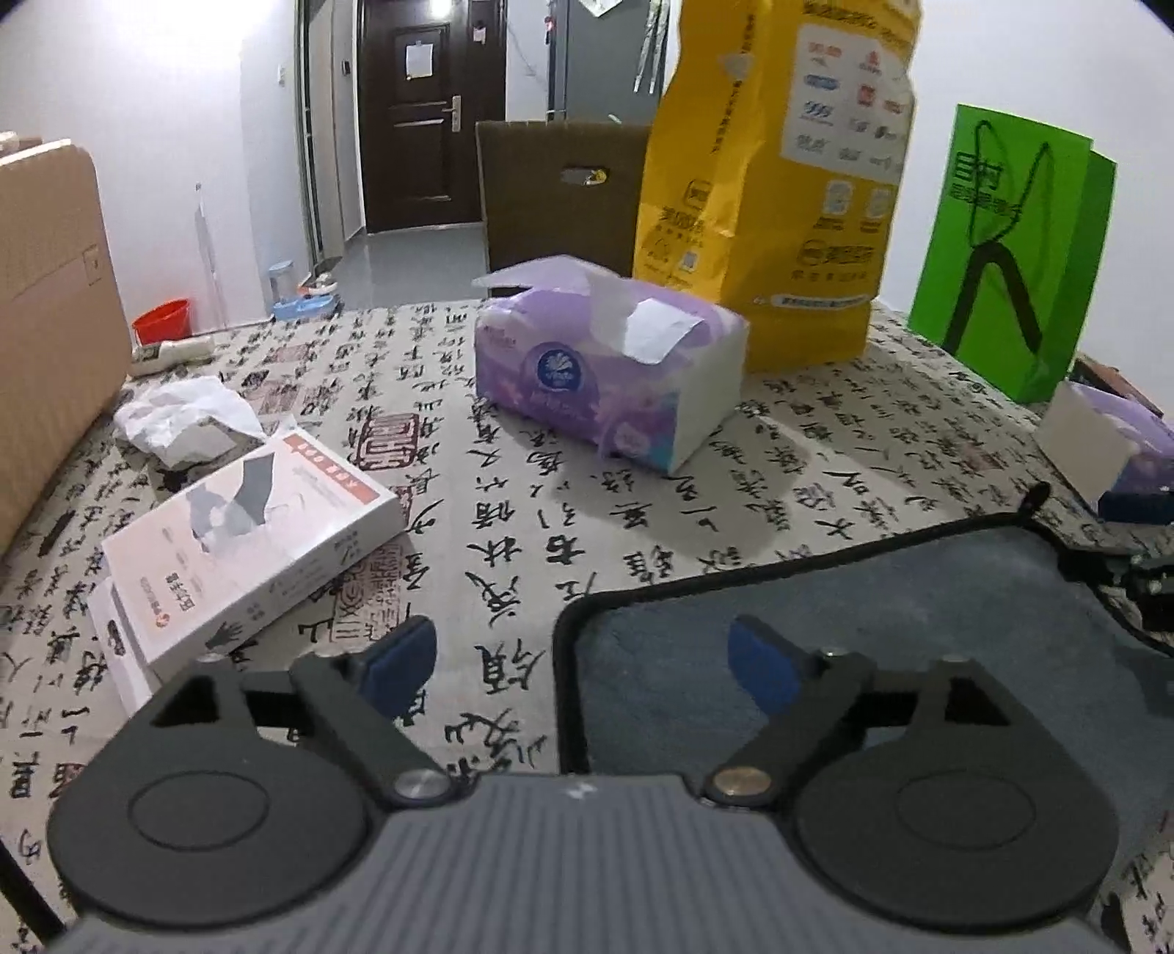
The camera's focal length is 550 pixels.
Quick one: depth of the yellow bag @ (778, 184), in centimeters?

27.0

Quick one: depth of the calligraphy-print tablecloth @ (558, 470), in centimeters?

27.6

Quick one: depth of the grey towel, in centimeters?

18.9

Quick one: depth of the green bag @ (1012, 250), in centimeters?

34.9

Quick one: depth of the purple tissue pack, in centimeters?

25.4

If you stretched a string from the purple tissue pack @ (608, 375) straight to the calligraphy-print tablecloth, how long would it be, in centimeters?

5.5

